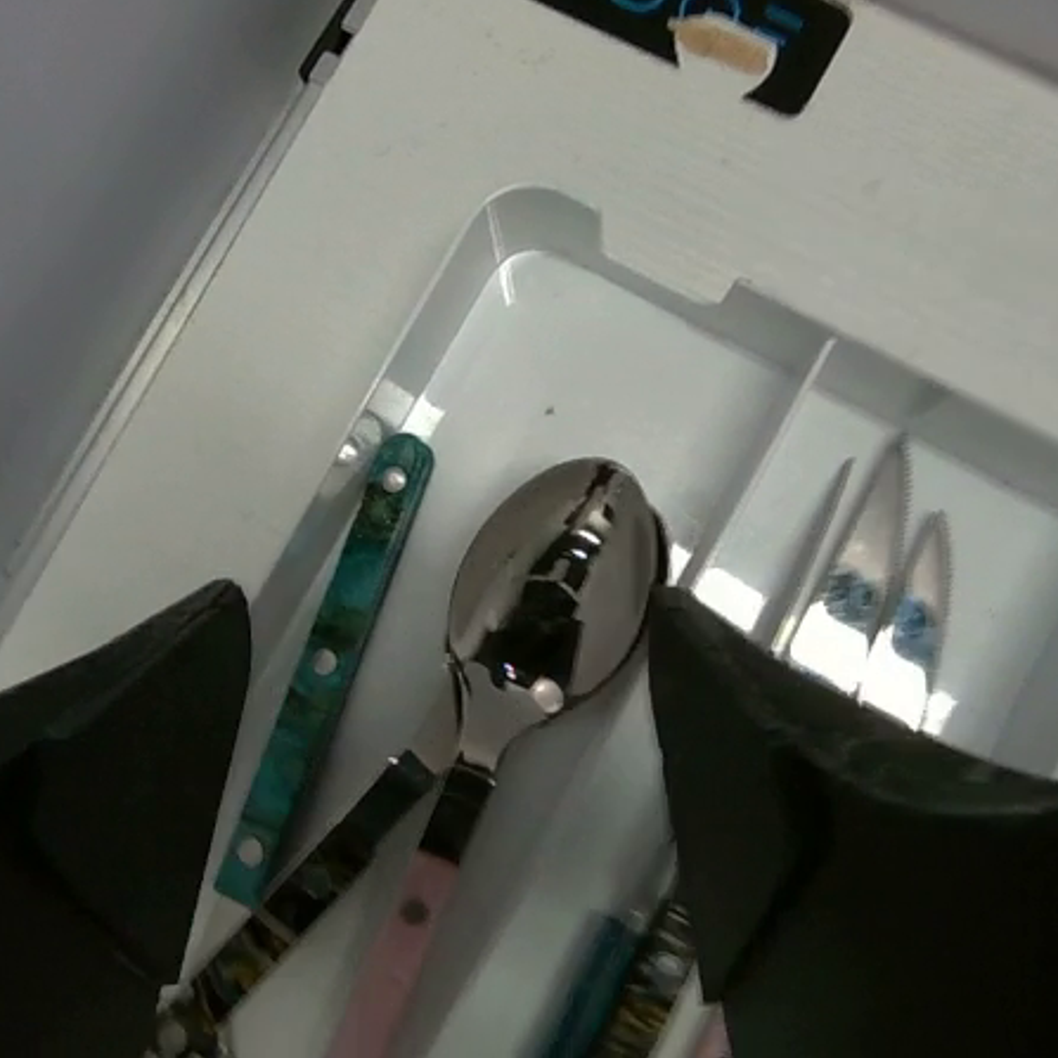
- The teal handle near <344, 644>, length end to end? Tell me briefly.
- Roughly 115 mm at its longest.
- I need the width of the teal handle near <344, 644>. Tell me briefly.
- Roughly 13 mm.
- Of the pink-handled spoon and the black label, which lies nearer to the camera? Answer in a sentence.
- The pink-handled spoon is closest.
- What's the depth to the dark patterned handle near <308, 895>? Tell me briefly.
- About 205 mm from the camera.
